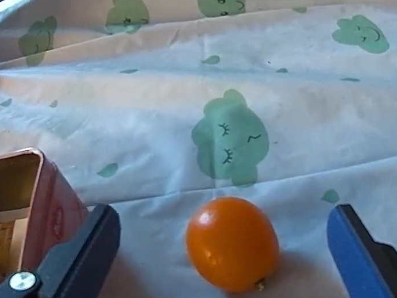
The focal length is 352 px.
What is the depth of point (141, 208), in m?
0.17
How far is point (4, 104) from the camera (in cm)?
27.3
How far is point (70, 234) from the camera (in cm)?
14.5
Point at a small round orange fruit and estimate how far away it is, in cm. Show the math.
Pixel: (232, 242)
Edge pixels: (201, 276), (265, 212)
Size in pixels = √((265 - 201)² + (276 - 212)²) = 91 px
Physical size ≈ 3.4 cm
Depth = focal length × physical size / size in pixels = 352 × 3.4 / 91 = 13.2 cm
